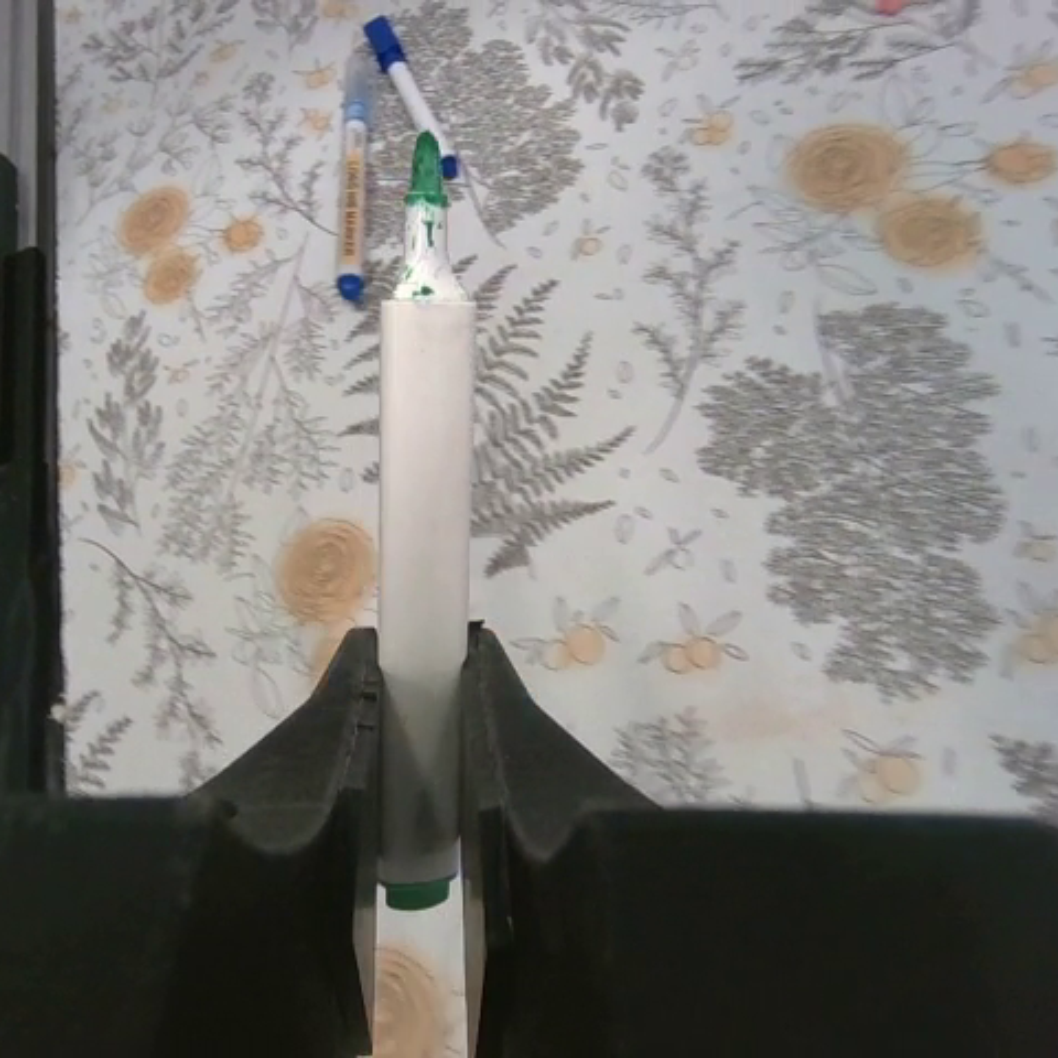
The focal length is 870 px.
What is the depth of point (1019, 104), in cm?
29.8
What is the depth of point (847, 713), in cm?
24.7
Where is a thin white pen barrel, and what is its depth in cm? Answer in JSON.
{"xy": [426, 336], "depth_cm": 11.5}
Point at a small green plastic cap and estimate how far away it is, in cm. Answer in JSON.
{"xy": [422, 893], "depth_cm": 12.1}
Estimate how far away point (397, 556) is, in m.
0.119
